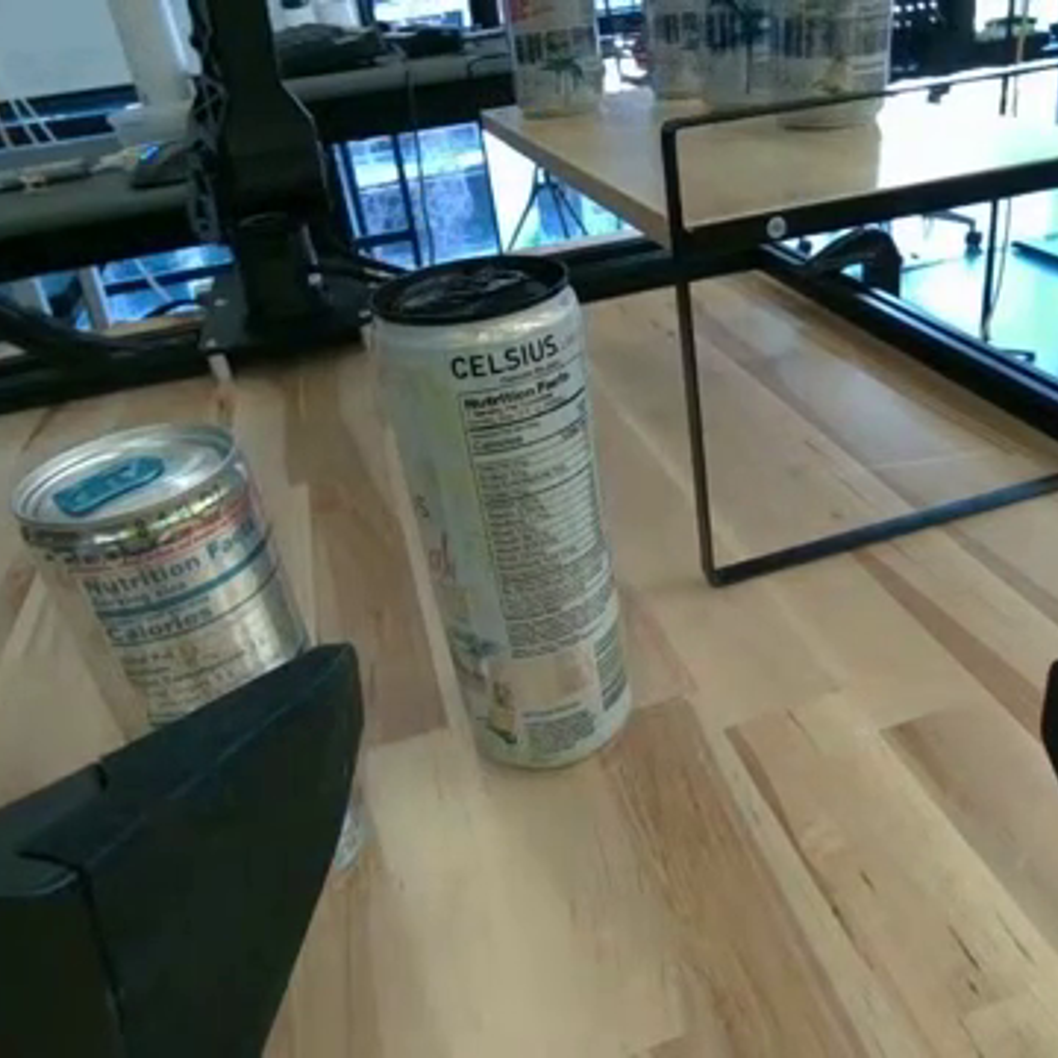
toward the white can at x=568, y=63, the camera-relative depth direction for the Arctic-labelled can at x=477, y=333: farther
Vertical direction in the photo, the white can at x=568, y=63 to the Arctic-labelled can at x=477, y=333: down.
